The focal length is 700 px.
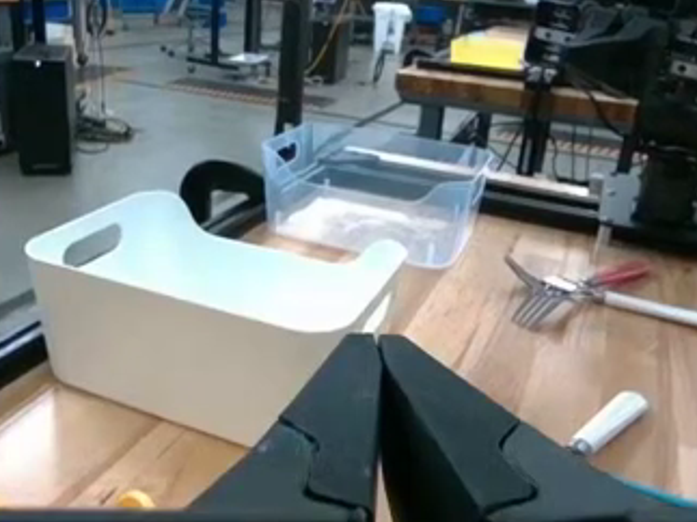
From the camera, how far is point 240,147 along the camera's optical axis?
4.105 metres

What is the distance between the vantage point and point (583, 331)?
530 mm

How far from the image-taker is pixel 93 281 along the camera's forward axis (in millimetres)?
367

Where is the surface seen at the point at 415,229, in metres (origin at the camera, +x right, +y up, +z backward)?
(0.057, 0.028, -0.612)

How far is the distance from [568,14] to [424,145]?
9.90 inches

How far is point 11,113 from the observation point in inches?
134.94

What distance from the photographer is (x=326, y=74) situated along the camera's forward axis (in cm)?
532.4

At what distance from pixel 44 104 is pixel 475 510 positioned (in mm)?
3790

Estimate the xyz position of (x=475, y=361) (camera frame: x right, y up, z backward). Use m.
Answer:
(0.085, -0.067, -0.475)

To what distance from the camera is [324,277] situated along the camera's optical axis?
46.8cm

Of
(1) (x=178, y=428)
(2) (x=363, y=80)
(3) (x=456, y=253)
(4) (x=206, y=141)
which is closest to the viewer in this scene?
(1) (x=178, y=428)

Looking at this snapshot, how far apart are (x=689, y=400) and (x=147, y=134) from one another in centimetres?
413.4

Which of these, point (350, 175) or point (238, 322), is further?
point (350, 175)

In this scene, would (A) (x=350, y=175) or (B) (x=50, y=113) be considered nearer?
(A) (x=350, y=175)

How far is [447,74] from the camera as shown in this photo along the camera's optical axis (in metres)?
1.826

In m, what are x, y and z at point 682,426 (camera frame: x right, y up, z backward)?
(0.200, -0.099, -0.428)

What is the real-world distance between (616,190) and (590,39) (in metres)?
0.273

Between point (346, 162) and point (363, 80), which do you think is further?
point (363, 80)

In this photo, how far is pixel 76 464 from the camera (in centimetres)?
34.5

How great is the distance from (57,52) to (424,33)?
2.713 meters

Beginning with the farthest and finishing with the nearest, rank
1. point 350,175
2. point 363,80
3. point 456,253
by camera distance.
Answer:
point 363,80 → point 350,175 → point 456,253

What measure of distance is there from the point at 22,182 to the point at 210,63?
2681mm

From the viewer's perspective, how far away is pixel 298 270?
18.63 inches
